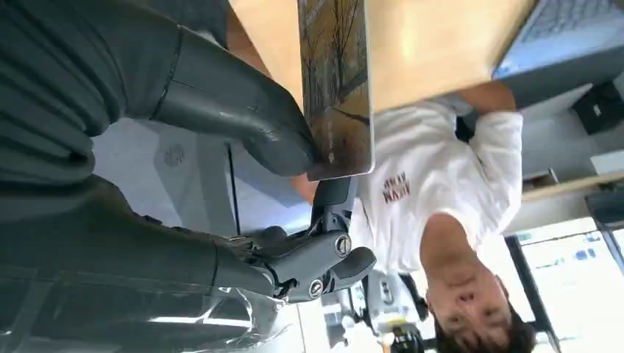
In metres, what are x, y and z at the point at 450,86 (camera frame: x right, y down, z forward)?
(0.278, -0.186, 0.638)

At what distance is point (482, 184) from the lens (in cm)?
79.8

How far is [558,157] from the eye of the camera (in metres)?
2.708

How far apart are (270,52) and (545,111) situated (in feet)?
10.555

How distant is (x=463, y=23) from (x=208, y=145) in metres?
1.053

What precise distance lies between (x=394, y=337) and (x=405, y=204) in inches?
55.47

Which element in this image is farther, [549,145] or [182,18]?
[549,145]

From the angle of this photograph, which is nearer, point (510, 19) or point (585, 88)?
point (510, 19)

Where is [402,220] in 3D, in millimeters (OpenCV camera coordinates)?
(227, 104, 801)

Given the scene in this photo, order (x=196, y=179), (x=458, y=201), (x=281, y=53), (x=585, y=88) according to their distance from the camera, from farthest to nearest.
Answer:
(x=585, y=88) > (x=196, y=179) > (x=458, y=201) > (x=281, y=53)

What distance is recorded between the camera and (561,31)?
51.1 cm

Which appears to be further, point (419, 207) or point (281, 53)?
point (419, 207)

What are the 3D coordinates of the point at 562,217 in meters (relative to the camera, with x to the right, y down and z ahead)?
(2.084, 0.322, 2.625)

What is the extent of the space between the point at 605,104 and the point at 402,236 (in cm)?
281.6

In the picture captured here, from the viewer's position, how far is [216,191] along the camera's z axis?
4.056 feet

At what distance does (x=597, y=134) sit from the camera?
264.0 centimetres

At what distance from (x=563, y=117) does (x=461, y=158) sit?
2769 millimetres

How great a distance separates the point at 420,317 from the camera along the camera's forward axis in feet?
5.938

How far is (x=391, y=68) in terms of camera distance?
21.39 inches

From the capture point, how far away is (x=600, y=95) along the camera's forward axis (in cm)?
253.7

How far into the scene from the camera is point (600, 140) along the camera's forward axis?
2.628 m

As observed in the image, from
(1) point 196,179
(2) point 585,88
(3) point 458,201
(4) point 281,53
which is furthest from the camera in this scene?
(2) point 585,88

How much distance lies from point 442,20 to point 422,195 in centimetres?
43.8
